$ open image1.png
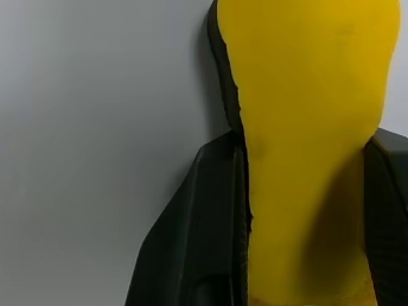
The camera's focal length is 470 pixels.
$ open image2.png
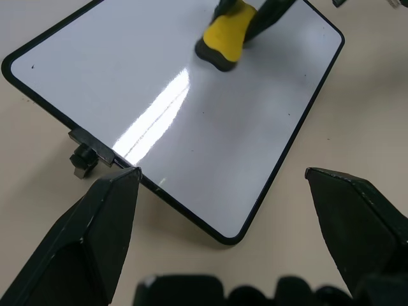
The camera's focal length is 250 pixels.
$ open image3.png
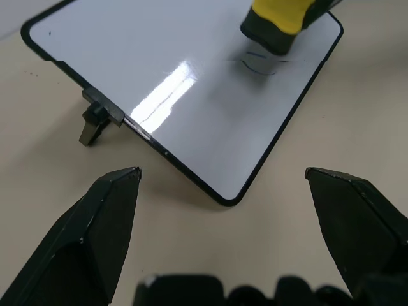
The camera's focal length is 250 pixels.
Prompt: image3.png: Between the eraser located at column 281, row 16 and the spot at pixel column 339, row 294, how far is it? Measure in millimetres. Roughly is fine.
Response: 152 millimeters

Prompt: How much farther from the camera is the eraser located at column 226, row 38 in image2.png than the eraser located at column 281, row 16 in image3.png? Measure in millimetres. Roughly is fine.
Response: 40 millimeters

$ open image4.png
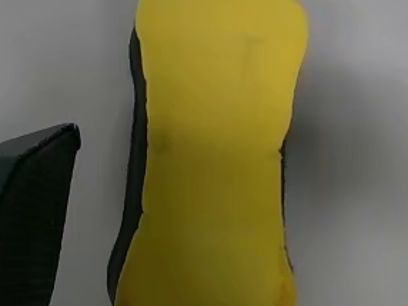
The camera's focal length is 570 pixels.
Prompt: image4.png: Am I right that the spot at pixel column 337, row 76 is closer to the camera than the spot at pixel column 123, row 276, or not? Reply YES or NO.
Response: NO

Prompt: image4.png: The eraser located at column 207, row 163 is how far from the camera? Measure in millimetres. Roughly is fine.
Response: 114 millimeters

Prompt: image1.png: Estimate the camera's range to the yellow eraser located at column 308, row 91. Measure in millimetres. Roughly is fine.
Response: 82 millimeters

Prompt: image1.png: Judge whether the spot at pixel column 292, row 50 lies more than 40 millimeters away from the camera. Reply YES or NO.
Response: YES

